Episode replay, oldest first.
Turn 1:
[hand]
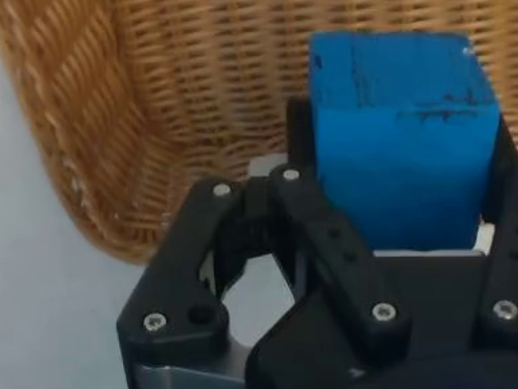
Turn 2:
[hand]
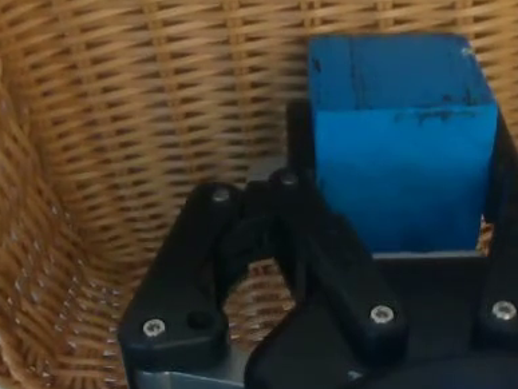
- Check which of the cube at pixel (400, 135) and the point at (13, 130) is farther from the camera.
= point at (13, 130)
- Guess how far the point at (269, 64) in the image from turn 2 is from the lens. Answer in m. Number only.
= 0.276
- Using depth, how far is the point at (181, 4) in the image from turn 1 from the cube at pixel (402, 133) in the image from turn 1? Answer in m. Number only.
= 0.186
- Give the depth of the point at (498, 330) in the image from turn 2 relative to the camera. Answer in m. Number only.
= 0.130
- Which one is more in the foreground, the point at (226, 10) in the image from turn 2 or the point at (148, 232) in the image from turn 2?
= point at (226, 10) in the image from turn 2
